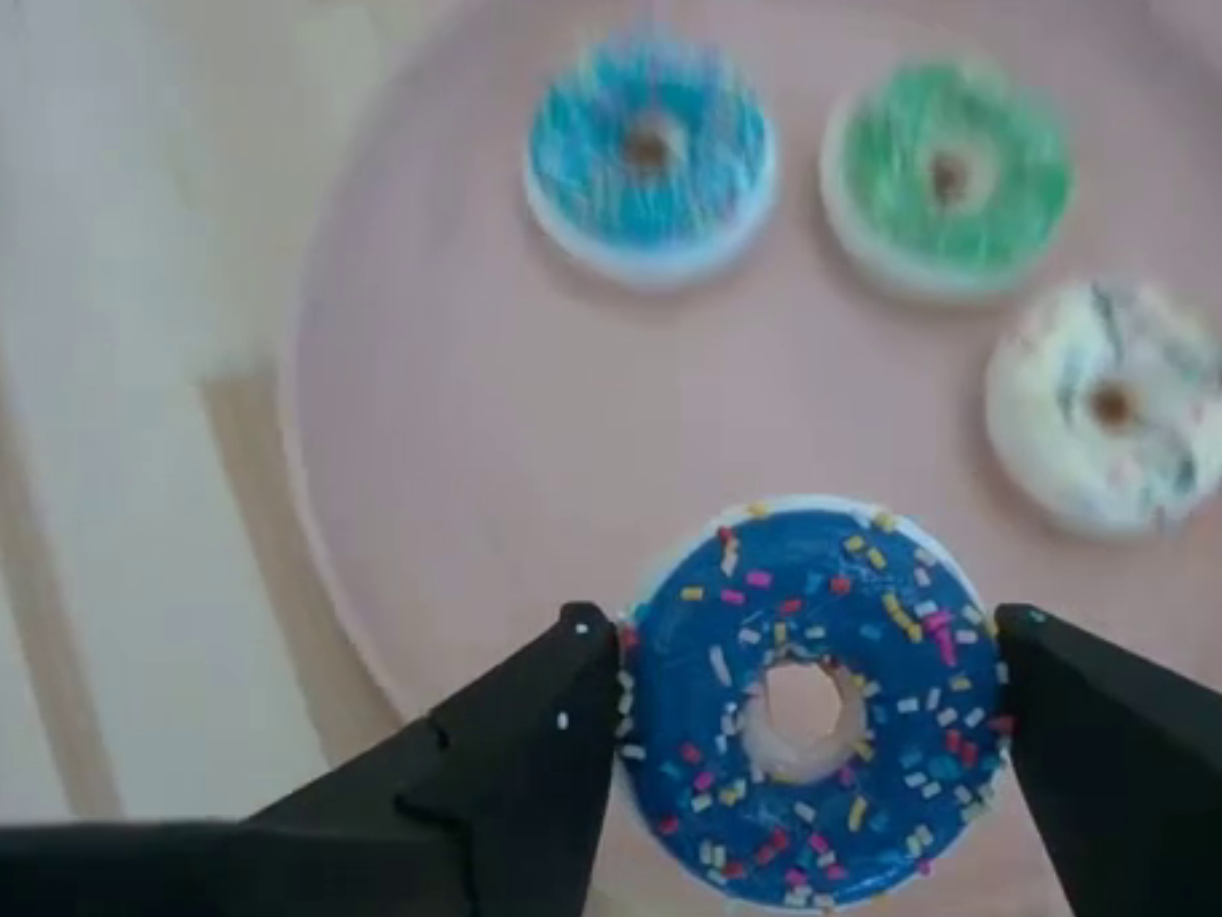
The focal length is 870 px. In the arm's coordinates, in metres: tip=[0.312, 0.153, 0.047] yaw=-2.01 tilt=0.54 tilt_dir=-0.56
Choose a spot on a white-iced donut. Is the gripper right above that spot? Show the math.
White-iced donut: pixel (1116, 400)
Where the gripper would land: (807, 638)
Offset right in the image ≈ 0.066 m
Offset up in the image ≈ 0.043 m
Image right, in the arm's axes = (cos(yaw), sin(yaw)) = (cos(-2.01), sin(-2.01)) = (-0.425, -0.905)
Image up, in the arm's axes = (-sin(yaw), cos(yaw)) = (0.905, -0.425)
Move = offset right * image right + offset up * image up = 0.066 * (-0.425, -0.905) + 0.043 * (0.905, -0.425) = (0.011, -0.078) m
New position = tip + move = (0.312, 0.153) + (0.011, -0.078) = (0.323, 0.075) m
Distance to move = sqrt(0.011^2 + (-0.078)^2) = 0.079 m
Lined up (within 0.02 m)? 0.079 >= 0.02, so no
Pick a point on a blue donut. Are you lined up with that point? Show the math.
Blue donut: pixel (824, 588)
Where the gripper would land: (807, 638)
Offset right in the image ≈ 0.001 m
Offset up in the image ≈ 0.006 m
Image right, in the arm's axes = (cos(yaw), sin(yaw)) = (cos(-2.01), sin(-2.01)) = (-0.425, -0.905)
Image up, in the arm's axes = (-sin(yaw), cos(yaw)) = (0.905, -0.425)
Move = offset right * image right + offset up * image up = 0.001 * (-0.425, -0.905) + 0.006 * (0.905, -0.425) = (0.005, -0.003) m
New position = tip + move = (0.312, 0.153) + (0.005, -0.003) = (0.317, 0.150) m
Distance to move = sqrt(0.005^2 + (-0.003)^2) = 0.006 m
Lined up (within 0.02 m)? 0.006 < 0.02, so yes
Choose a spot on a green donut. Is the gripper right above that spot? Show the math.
Green donut: pixel (955, 170)
Where the gripper would land: (807, 638)
Offset right in the image ≈ 0.038 m
Offset up in the image ≈ 0.089 m
Image right, in the arm's axes = (cos(yaw), sin(yaw)) = (cos(-2.01), sin(-2.01)) = (-0.425, -0.905)
Image up, in the arm's axes = (-sin(yaw), cos(yaw)) = (0.905, -0.425)
Move = offset right * image right + offset up * image up = 0.038 * (-0.425, -0.905) + 0.089 * (0.905, -0.425) = (0.064, -0.072) m
New position = tip + move = (0.312, 0.153) + (0.064, -0.072) = (0.376, 0.081) m
Distance to move = sqrt(0.064^2 + (-0.072)^2) = 0.096 m
Lined up (within 0.02 m)? 0.096 >= 0.02, so no
